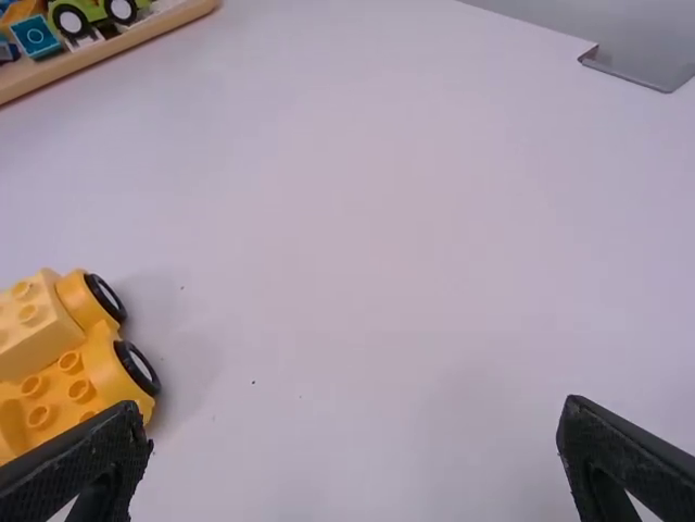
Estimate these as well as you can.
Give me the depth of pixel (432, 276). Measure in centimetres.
20.0 cm.

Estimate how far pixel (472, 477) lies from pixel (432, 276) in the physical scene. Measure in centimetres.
8.7 cm.

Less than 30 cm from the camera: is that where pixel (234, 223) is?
Yep.

